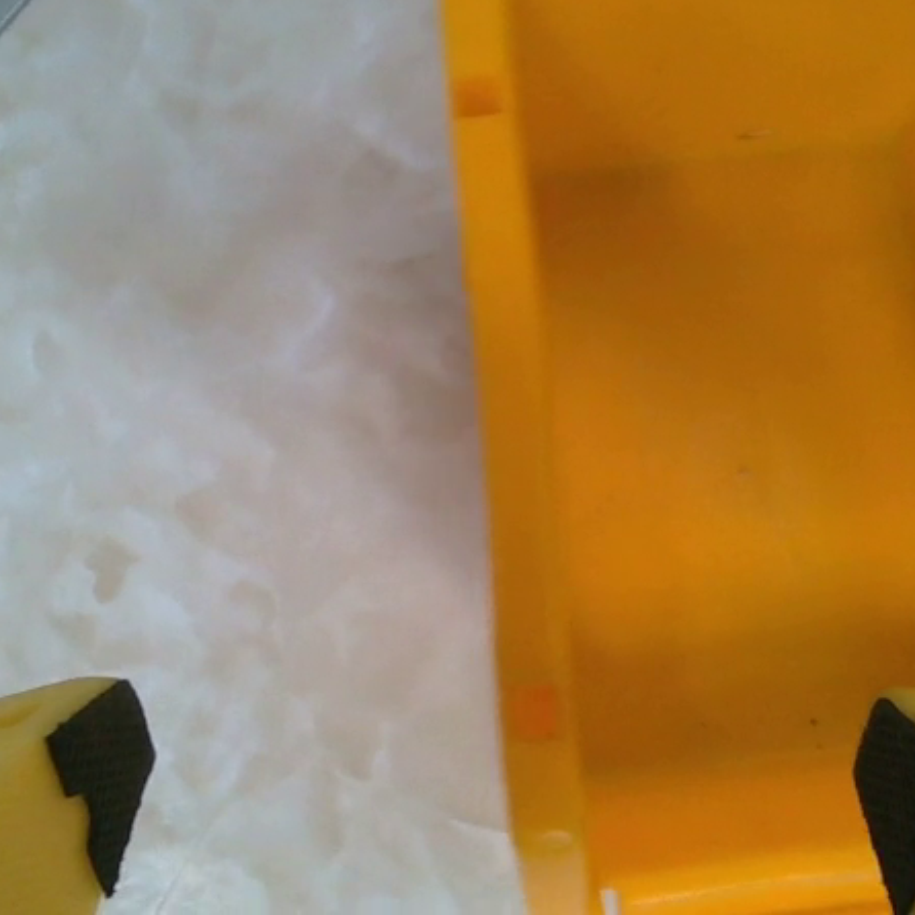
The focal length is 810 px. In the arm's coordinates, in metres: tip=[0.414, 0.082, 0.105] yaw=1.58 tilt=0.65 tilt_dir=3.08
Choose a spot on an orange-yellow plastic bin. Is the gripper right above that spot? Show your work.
Orange-yellow plastic bin: pixel (733, 446)
Going straight down, the gripper lands at: (494, 707)
Offset right in the picture ≈ 0.059 m
Offset up in the picture ≈ 0.048 m
Picture right, in the arm's axes = (cos(yaw), sin(yaw)) = (cos(1.58), sin(1.58)) = (-0.009, 1.000)
Picture up, in the arm's axes = (-sin(yaw), cos(yaw)) = (-1.000, -0.009)
Move = offset right × picture right + offset up × picture up = 0.059 × (-0.009, 1.000) + 0.048 × (-1.000, -0.009) = (-0.049, 0.059) m
New position = tip + move = (0.414, 0.082) + (-0.049, 0.059) = (0.365, 0.141) m
Length of the move = √((-0.049)² + 0.059²) = 0.077 m
Lined up (within 0.02 m)? 0.077 ≥ 0.02, so no
